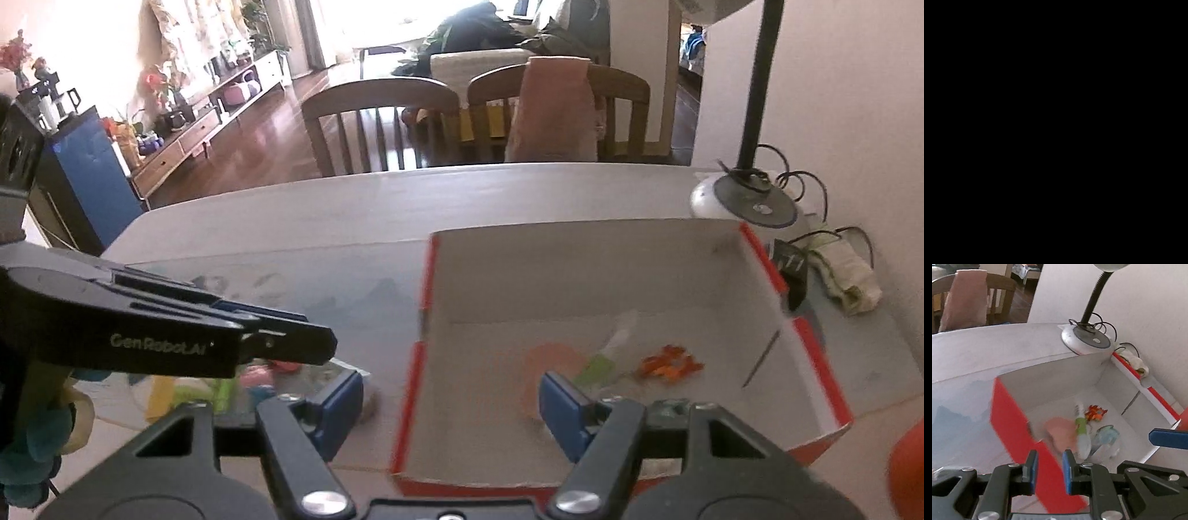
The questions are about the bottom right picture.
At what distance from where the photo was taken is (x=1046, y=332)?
0.625 metres

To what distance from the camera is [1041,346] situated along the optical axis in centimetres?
56.2

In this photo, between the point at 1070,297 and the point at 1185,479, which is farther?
the point at 1070,297

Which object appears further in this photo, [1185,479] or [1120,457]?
[1120,457]

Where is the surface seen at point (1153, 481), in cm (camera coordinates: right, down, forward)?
(4.4, 4.1, 8.5)

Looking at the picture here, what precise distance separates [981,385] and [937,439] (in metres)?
0.147

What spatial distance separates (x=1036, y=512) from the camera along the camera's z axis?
26.7 centimetres

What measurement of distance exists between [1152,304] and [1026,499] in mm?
700

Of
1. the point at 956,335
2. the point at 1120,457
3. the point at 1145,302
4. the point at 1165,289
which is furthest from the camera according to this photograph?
the point at 1145,302

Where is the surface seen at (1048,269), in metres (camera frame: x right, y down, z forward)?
(-0.052, -0.640, 0.968)

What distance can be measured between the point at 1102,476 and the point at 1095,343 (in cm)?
55.5

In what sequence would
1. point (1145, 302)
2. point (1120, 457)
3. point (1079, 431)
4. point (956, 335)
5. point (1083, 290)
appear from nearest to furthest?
point (1079, 431) → point (1120, 457) → point (956, 335) → point (1145, 302) → point (1083, 290)

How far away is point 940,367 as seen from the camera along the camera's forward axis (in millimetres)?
396

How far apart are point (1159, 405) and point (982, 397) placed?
343 millimetres

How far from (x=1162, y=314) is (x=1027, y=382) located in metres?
0.557

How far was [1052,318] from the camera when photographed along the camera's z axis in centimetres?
105.1

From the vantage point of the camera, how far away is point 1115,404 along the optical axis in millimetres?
472

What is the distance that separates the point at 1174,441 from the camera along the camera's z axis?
0.581ft

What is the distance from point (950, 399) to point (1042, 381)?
0.574 feet

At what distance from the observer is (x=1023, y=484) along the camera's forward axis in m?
0.092

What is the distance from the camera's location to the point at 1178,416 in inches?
14.10

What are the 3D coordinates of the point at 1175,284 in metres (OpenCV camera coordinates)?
(0.383, -0.360, 0.552)

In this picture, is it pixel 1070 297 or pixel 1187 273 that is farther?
pixel 1070 297
